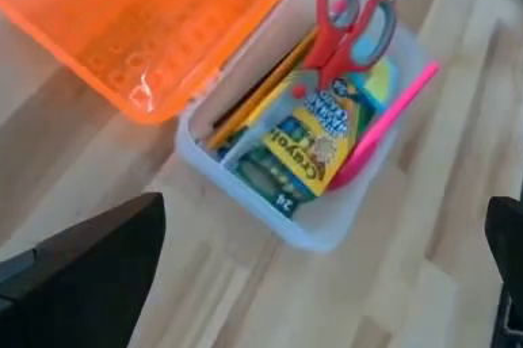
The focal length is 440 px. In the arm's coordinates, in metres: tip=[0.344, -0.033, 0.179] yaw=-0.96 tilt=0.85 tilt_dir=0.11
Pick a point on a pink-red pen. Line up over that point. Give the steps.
Pink-red pen: pixel (390, 113)
Going straight down, the gripper lands at: (162, 272)
Offset right in the picture ≈ 0.156 m
Offset up in the picture ≈ 0.124 m
Picture right, in the arm's axes = (cos(yaw), sin(yaw)) = (cos(-0.96), sin(-0.96)) = (0.574, -0.819)
Picture up, in the arm's axes = (-sin(yaw), cos(yaw)) = (0.819, 0.574)
Move = offset right × picture right + offset up × picture up = 0.156 × (0.574, -0.819) + 0.124 × (0.819, 0.574) = (0.191, -0.057) m
Goal = tip + move = (0.344, -0.033) + (0.191, -0.057) = (0.535, -0.090) m
Length of the move = √(0.191² + (-0.057)²) = 0.199 m
Lined up to begin with (within 0.02 m)? 0.199 ≥ 0.02, so no
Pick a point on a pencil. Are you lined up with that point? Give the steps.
Pencil: pixel (254, 111)
Going straight down, the gripper lands at: (162, 272)
Offset right in the picture ≈ 0.047 m
Offset up in the picture ≈ 0.109 m
Picture right, in the arm's axes = (cos(yaw), sin(yaw)) = (cos(-0.96), sin(-0.96)) = (0.574, -0.819)
Picture up, in the arm's axes = (-sin(yaw), cos(yaw)) = (0.819, 0.574)
Move = offset right × picture right + offset up × picture up = 0.047 × (0.574, -0.819) + 0.109 × (0.819, 0.574) = (0.116, 0.024) m
Goal = tip + move = (0.344, -0.033) + (0.116, 0.024) = (0.460, -0.009) m
Length of the move = √(0.116² + 0.024²) = 0.118 m
Lined up (within 0.02 m)? 0.118 ≥ 0.02, so no
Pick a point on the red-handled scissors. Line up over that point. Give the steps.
Red-handled scissors: pixel (346, 22)
Going straight down, the gripper lands at: (162, 272)
Offset right in the picture ≈ 0.110 m
Offset up in the picture ≈ 0.189 m
Picture right, in the arm's axes = (cos(yaw), sin(yaw)) = (cos(-0.96), sin(-0.96)) = (0.574, -0.819)
Picture up, in the arm's axes = (-sin(yaw), cos(yaw)) = (0.819, 0.574)
Move = offset right × picture right + offset up × picture up = 0.110 × (0.574, -0.819) + 0.189 × (0.819, 0.574) = (0.218, 0.018) m
Goal = tip + move = (0.344, -0.033) + (0.218, 0.018) = (0.562, -0.015) m
Length of the move = √(0.218² + 0.018²) = 0.219 m
Lined up to begin with (within 0.02 m)? 0.219 ≥ 0.02, so no
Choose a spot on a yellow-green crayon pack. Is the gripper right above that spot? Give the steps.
Yellow-green crayon pack: pixel (300, 144)
Going straight down, the gripper lands at: (162, 272)
Offset right in the picture ≈ 0.077 m
Offset up in the picture ≈ 0.086 m
Picture right, in the arm's axes = (cos(yaw), sin(yaw)) = (cos(-0.96), sin(-0.96)) = (0.574, -0.819)
Picture up, in the arm's axes = (-sin(yaw), cos(yaw)) = (0.819, 0.574)
Move = offset right × picture right + offset up × picture up = 0.077 × (0.574, -0.819) + 0.086 × (0.819, 0.574) = (0.115, -0.014) m
Goal = tip + move = (0.344, -0.033) + (0.115, -0.014) = (0.459, -0.047) m
Length of the move = √(0.115² + (-0.014)²) = 0.116 m
Lined up (within 0.02 m)? 0.116 ≥ 0.02, so no
